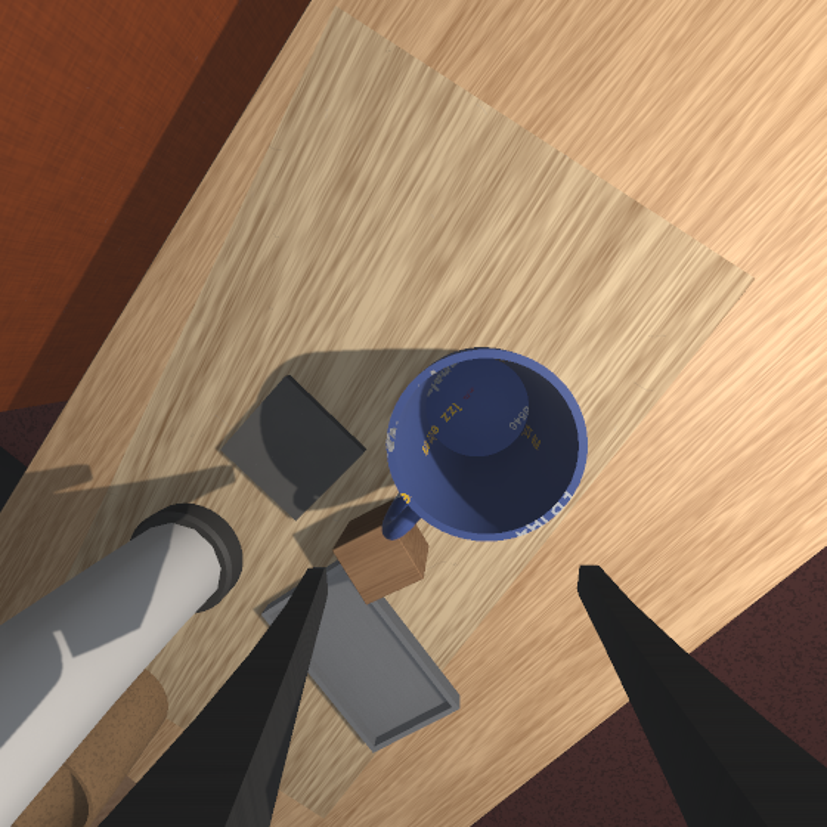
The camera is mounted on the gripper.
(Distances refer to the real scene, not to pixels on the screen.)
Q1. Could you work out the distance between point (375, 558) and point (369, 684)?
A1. Roughly 14.8 centimeters.

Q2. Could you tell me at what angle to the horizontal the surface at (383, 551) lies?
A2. Roughly 0°.

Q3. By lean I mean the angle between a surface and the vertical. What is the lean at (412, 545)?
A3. Roughly 1°.

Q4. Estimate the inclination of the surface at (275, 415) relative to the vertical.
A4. Roughly 90°.

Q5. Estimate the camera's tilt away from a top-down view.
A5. Roughly 13°.

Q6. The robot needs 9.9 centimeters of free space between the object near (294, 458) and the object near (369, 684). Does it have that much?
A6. No.

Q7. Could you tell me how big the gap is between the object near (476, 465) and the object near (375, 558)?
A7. Roughly 0.7 centimeters.

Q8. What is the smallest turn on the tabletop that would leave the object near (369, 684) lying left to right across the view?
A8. Roughly 54°.

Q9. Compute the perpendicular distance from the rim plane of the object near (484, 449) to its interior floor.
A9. Roughly 10.9 centimeters.

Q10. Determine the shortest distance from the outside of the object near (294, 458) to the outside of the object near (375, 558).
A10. Roughly 3.0 centimeters.

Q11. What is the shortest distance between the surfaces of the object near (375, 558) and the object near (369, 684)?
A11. Roughly 1.2 centimeters.

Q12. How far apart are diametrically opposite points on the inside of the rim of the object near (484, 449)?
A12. Roughly 8.3 centimeters.

